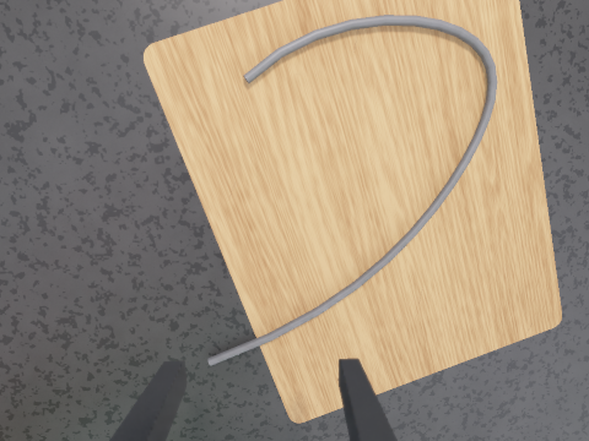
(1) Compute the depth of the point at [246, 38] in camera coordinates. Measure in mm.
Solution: Looks like 204 mm.
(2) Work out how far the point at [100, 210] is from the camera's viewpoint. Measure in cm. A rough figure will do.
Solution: It's 22 cm away.
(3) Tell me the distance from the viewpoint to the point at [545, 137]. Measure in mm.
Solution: Depth: 244 mm.
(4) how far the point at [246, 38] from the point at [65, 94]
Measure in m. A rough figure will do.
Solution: Straight line: 0.11 m.
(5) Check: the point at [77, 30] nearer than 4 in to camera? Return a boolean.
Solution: False
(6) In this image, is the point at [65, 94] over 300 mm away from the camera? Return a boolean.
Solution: False
